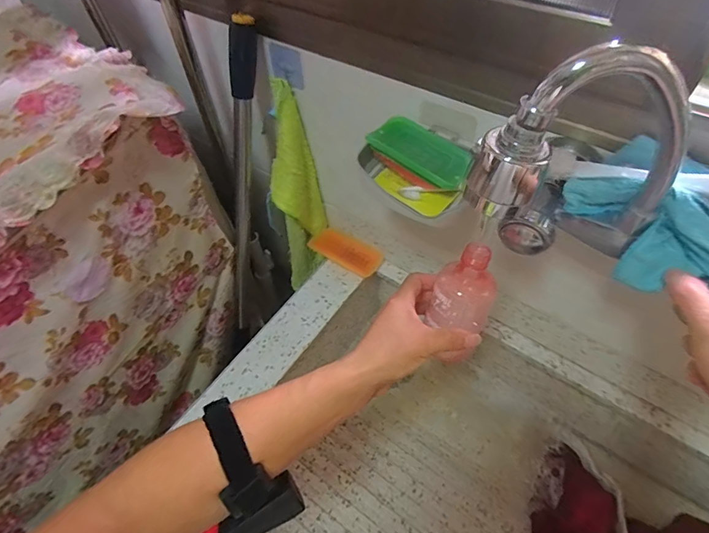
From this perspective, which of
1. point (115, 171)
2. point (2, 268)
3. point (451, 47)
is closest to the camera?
point (2, 268)

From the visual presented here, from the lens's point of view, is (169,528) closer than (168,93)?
Yes

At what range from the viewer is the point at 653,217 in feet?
1.081

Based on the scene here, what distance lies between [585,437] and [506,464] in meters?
0.148

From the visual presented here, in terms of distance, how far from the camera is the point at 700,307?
11.70 inches

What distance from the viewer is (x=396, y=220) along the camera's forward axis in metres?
0.644

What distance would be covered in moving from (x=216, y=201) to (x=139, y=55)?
38.2cm

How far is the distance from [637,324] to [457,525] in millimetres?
378

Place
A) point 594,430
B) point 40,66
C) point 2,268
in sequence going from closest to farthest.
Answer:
point 2,268
point 40,66
point 594,430

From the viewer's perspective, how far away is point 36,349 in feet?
1.584

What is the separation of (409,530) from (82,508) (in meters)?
0.463

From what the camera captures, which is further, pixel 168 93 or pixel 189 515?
pixel 168 93

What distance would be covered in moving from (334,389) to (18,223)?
0.354 m

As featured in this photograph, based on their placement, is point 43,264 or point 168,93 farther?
point 168,93

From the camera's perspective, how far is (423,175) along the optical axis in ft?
1.455

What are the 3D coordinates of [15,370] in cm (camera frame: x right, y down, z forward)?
(-39.2, 11.9, 47.5)

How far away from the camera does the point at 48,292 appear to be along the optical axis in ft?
1.539

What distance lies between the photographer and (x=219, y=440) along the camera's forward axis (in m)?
0.313

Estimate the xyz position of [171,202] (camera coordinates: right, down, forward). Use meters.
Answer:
(-0.248, -0.088, 0.556)

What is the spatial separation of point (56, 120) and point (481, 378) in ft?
2.473

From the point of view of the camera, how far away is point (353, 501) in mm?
616

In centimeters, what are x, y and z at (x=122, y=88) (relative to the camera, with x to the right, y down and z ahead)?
(-28.1, -21.5, 48.9)

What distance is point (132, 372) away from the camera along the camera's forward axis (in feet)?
2.097
